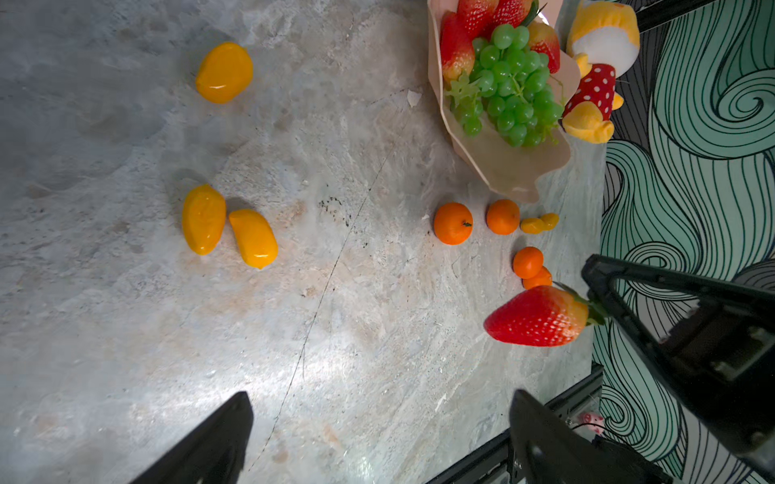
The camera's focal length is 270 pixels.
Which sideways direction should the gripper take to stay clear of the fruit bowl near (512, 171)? left
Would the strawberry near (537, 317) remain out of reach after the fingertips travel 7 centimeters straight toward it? yes
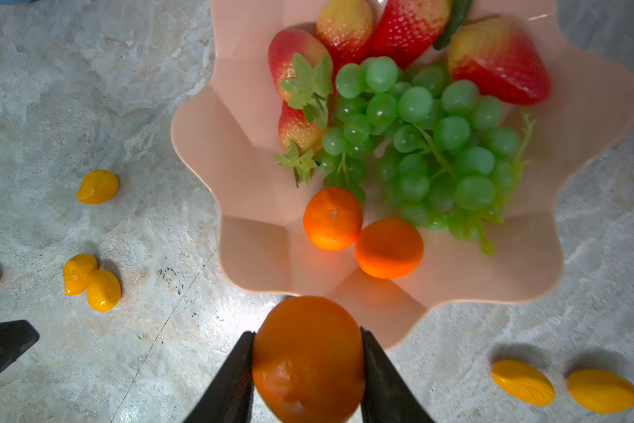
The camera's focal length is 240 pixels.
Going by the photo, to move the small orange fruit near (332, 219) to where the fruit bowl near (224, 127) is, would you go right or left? left
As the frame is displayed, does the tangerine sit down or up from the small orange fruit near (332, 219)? down
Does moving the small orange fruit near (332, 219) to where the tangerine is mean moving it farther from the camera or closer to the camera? closer
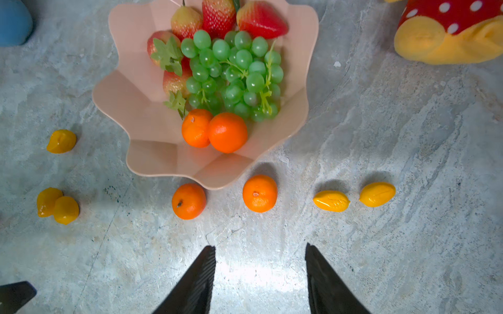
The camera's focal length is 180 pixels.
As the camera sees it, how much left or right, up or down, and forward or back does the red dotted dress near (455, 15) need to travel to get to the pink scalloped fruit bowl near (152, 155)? left: 30.0 centimeters, down: 12.2 centimeters, forward: 3.3 centimeters
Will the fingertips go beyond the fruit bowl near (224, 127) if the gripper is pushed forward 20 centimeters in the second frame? yes
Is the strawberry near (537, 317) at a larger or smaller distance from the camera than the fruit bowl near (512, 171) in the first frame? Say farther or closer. closer
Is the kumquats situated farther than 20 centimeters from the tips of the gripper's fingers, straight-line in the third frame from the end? yes
